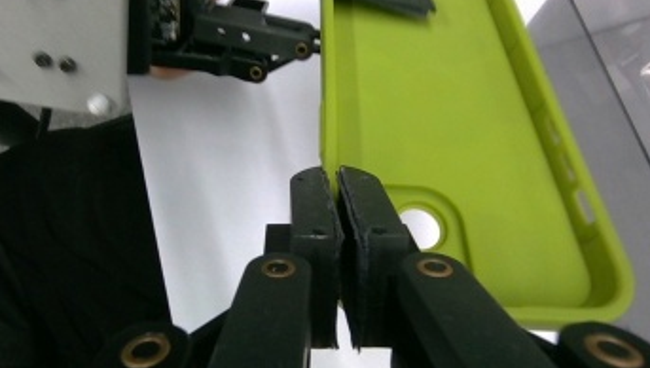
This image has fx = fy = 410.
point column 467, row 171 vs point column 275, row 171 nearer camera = point column 467, row 171
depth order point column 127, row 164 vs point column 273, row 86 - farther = point column 127, row 164
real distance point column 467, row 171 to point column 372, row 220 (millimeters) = 103
